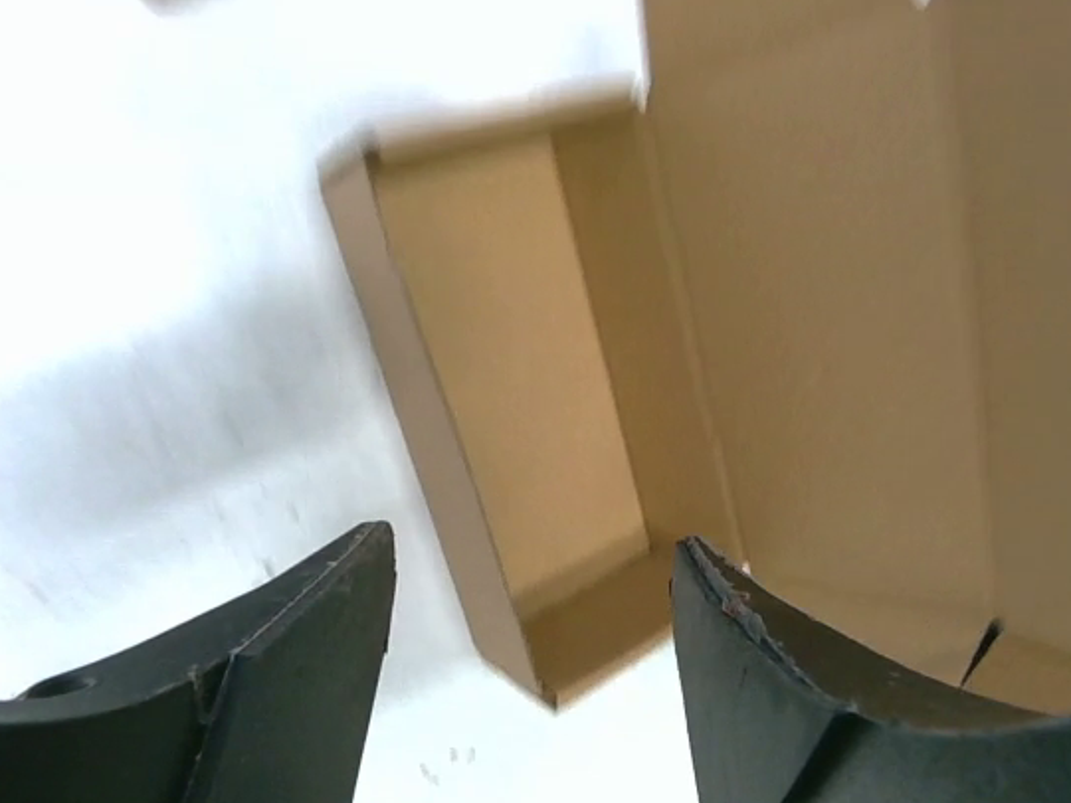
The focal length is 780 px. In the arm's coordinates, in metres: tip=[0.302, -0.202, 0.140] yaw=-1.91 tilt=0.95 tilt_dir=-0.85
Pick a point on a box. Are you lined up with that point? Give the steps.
Box: at (818, 309)
Spot straight below the gripper: (329, 479)
Offset right in the image ≈ 0.111 m
Offset up in the image ≈ 0.053 m
Image right, in the arm's axes = (cos(yaw), sin(yaw)) = (cos(-1.91), sin(-1.91)) = (-0.333, -0.943)
Image up, in the arm's axes = (-sin(yaw), cos(yaw)) = (0.943, -0.333)
Move = offset right · image right + offset up · image up = 0.111 · (-0.333, -0.943) + 0.053 · (0.943, -0.333) = (0.013, -0.122) m
Target = tip + move = (0.302, -0.202) + (0.013, -0.122) = (0.315, -0.324) m
Distance to move = √(0.013² + (-0.122)²) = 0.123 m
Lined up (within 0.02 m)? 0.123 ≥ 0.02, so no
